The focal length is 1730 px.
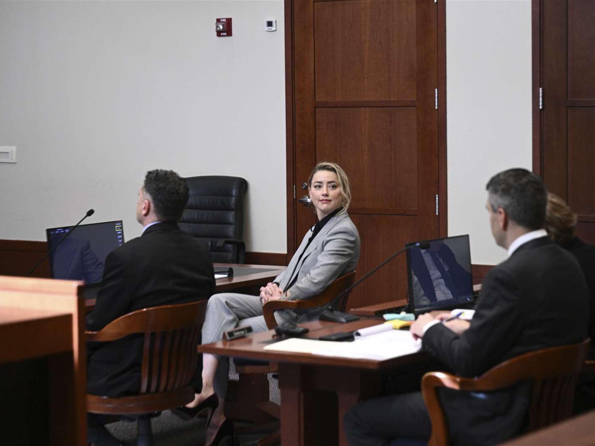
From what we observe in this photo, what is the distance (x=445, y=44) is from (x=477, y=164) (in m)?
0.77

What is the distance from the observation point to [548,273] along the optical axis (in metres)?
4.46

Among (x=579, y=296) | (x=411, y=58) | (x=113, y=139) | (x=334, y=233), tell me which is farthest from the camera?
(x=113, y=139)

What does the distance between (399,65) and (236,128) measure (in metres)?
1.62

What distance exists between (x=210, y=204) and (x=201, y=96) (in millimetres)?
963

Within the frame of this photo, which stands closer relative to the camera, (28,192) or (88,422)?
(88,422)

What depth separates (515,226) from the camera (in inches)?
184

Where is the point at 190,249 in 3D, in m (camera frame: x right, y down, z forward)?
(-0.39, 0.10, 6.32)

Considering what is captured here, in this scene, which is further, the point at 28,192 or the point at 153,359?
the point at 28,192

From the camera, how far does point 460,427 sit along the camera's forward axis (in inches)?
180

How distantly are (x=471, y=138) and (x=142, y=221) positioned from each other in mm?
4469

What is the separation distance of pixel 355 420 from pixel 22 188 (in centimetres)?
911

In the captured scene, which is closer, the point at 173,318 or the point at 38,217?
the point at 173,318

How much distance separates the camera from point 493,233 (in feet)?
15.7

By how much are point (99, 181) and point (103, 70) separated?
2.79 feet

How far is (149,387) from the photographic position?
6.02m

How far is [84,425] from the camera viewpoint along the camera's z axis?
3.17 meters

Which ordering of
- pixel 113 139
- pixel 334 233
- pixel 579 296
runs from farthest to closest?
pixel 113 139
pixel 334 233
pixel 579 296

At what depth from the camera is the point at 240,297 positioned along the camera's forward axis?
25.9ft

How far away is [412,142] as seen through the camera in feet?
36.1

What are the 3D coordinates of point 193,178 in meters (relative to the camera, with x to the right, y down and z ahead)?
(-0.72, -0.31, 11.89)

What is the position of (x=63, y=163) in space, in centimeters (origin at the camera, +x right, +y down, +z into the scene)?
(-183, -46, 1351)

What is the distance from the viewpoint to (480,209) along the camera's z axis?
34.6ft
